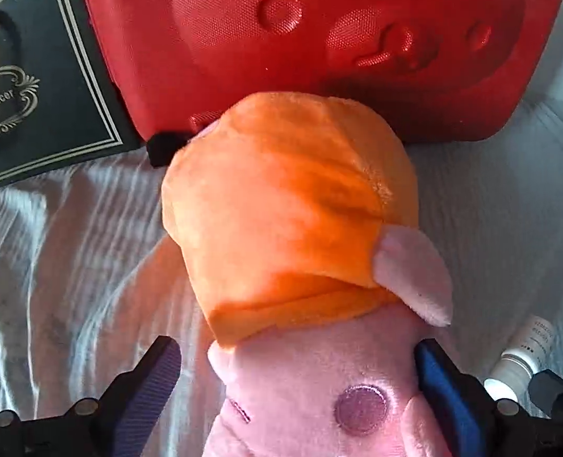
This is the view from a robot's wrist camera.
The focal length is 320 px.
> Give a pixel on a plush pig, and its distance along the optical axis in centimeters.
x=318, y=319, 9.6 centimetres
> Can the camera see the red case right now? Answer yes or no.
yes
